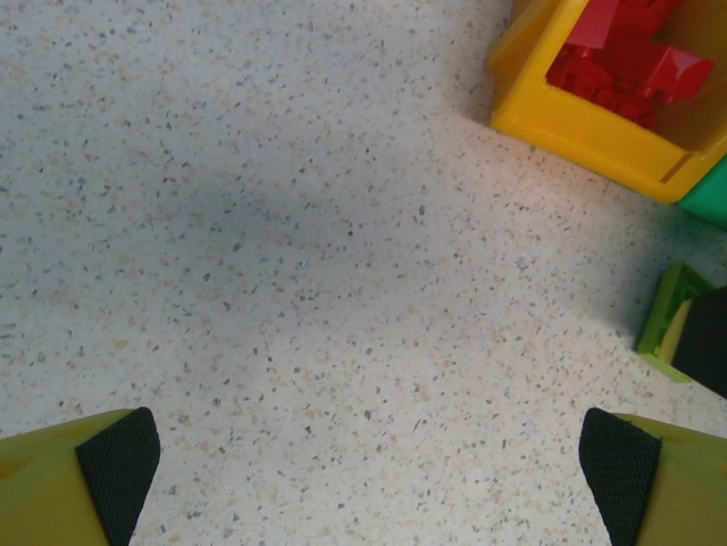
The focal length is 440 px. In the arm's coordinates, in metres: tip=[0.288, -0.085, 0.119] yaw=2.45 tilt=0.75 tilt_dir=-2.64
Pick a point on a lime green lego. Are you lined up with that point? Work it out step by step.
Lime green lego: at (683, 283)
Where the gripper would land if lowered vertically: (291, 401)
Error right in the picture ≈ 0.231 m
Error up in the picture ≈ 0.064 m
Picture right, in the arm's axes = (cos(yaw), sin(yaw)) = (cos(2.45), sin(2.45)) = (-0.770, 0.638)
Picture up, in the arm's axes = (-sin(yaw), cos(yaw)) = (-0.638, -0.770)
Move = error right · picture right + error up · picture up = 0.231 · (-0.770, 0.638) + 0.064 · (-0.638, -0.770) = (-0.219, 0.098) m
Goal = tip + move = (0.288, -0.085) + (-0.219, 0.098) = (0.069, 0.013) m
Length of the move = √((-0.219)² + 0.098²) = 0.240 m
Lined up (within 0.02 m)? 0.240 ≥ 0.02, so no
